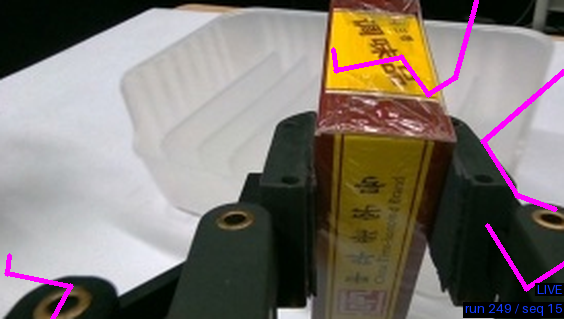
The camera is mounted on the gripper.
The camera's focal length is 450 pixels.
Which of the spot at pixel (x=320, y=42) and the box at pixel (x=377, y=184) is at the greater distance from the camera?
the spot at pixel (x=320, y=42)
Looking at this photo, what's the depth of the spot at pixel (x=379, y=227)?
9.2 cm
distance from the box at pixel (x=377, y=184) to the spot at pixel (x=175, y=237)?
22.9 cm
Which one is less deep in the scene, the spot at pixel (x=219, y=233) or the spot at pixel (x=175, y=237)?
the spot at pixel (x=219, y=233)
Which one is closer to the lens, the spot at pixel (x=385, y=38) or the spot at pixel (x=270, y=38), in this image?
the spot at pixel (x=385, y=38)
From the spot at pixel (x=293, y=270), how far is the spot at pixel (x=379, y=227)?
2.2 cm
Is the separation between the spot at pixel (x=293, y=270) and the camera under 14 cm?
yes
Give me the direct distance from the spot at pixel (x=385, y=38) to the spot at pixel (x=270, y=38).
24.9 cm
